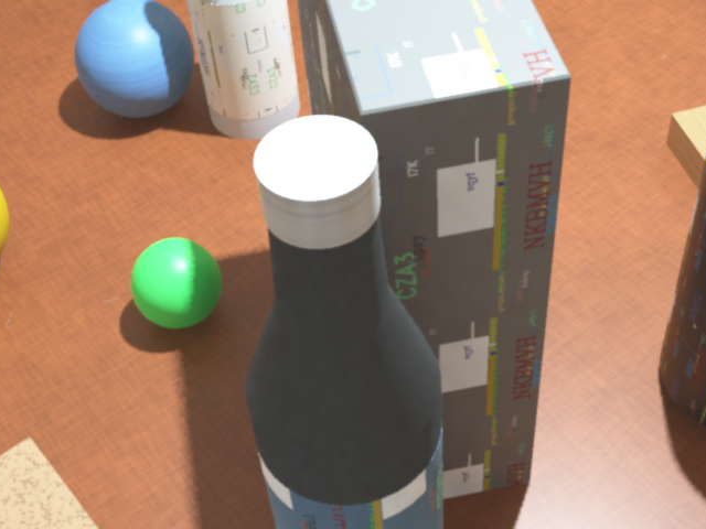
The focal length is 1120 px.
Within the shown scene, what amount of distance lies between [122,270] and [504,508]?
0.748 ft

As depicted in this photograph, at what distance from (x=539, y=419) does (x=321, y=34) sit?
0.205 m

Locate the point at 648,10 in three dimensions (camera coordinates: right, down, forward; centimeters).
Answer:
(17.7, -15.2, 67.8)

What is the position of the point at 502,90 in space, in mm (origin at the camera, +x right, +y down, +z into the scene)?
(41, -48, 309)

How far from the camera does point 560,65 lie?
1.025ft

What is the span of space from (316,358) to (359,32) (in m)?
0.097

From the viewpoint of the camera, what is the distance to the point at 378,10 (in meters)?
0.335

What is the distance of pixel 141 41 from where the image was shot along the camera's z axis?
59.5 centimetres

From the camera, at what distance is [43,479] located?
44.3 cm

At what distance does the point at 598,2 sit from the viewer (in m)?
0.686

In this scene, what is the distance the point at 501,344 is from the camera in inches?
15.55

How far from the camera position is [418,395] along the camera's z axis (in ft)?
1.065

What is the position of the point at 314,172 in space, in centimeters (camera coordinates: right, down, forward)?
(-0.9, -2.2, 26.9)

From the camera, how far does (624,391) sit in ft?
1.633

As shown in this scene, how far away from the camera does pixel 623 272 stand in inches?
21.39
